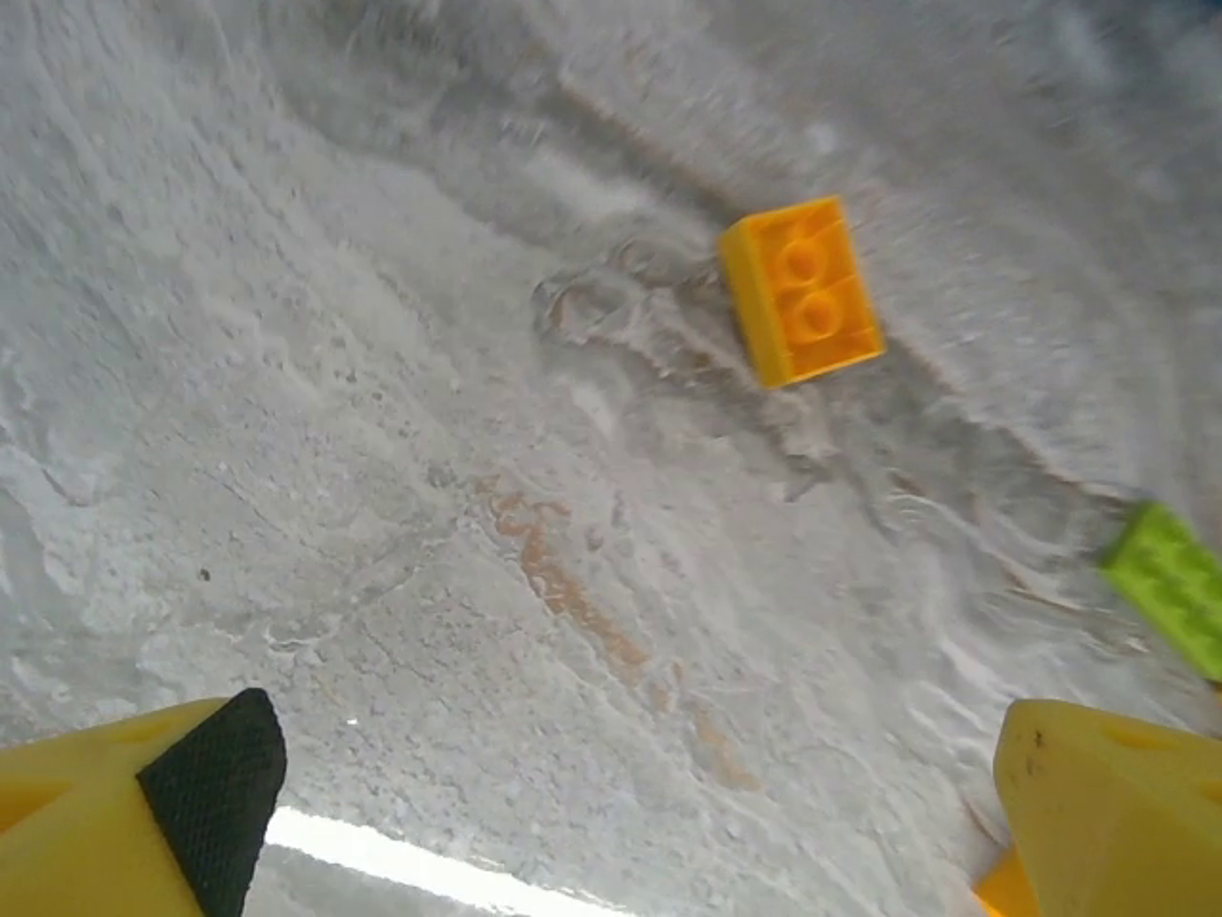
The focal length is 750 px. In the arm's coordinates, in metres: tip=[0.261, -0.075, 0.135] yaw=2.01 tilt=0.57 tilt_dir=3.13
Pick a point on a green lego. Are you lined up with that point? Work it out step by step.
Green lego: pixel (1167, 579)
Going straight down, the gripper lands at: (512, 609)
Error right in the image ≈ 0.224 m
Error up in the image ≈ 0.004 m
Image right, in the arm's axes = (cos(yaw), sin(yaw)) = (cos(2.01), sin(2.01)) = (-0.425, 0.905)
Image up, in the arm's axes = (-sin(yaw), cos(yaw)) = (-0.905, -0.425)
Move = error right · image right + error up · image up = 0.224 · (-0.425, 0.905) + 0.004 · (-0.905, -0.425) = (-0.099, 0.201) m
Goal = tip + move = (0.261, -0.075) + (-0.099, 0.201) = (0.162, 0.126) m
Distance to move = √((-0.099)² + 0.201²) = 0.224 m
Lined up (within 0.02 m)? 0.224 ≥ 0.02, so no
